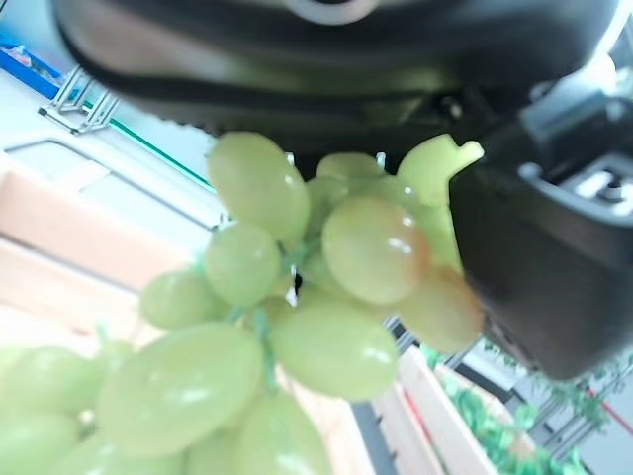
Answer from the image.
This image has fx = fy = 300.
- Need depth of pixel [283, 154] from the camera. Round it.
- Roughly 0.07 metres
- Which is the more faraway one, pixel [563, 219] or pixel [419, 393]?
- Pixel [419, 393]
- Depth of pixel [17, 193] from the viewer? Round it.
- Roughly 0.26 metres
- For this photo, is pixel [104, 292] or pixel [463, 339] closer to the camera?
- Pixel [463, 339]
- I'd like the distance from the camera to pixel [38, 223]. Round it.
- Roughly 0.28 metres
